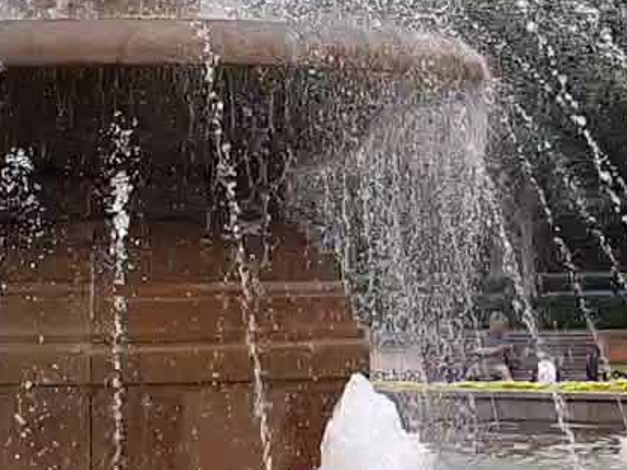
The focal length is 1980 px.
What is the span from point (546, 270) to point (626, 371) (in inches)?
833

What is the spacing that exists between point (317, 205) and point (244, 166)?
32.3 feet

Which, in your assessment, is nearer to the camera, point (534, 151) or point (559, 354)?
point (559, 354)

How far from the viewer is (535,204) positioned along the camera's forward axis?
46.3 meters

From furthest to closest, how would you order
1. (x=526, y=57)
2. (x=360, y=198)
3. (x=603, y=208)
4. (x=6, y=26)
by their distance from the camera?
(x=603, y=208), (x=526, y=57), (x=360, y=198), (x=6, y=26)

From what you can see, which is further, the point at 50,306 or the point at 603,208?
the point at 603,208

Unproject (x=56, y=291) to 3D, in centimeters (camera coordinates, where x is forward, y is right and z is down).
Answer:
(1069, -140, 31)

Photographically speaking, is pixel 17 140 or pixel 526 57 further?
pixel 526 57

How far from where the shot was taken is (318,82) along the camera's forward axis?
10321 millimetres

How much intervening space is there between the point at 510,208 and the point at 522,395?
2427 centimetres

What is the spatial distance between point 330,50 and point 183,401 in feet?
6.67

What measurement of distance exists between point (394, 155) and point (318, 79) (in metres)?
3.14

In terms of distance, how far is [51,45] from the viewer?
9794mm

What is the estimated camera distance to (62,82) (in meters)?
10.1

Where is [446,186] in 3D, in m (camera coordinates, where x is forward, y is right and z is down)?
(14.98, 0.99, -0.37)

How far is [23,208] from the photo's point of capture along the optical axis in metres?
11.0

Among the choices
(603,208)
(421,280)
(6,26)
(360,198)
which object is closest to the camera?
(6,26)

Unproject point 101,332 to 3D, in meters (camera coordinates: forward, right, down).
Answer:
(10.60, -1.14, 0.52)

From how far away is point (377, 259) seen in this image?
25.6m

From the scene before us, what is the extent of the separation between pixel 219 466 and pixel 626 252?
41293 mm

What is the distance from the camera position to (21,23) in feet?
32.5

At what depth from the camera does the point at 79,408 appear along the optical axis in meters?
10.5

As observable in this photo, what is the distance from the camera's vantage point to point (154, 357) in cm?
1055
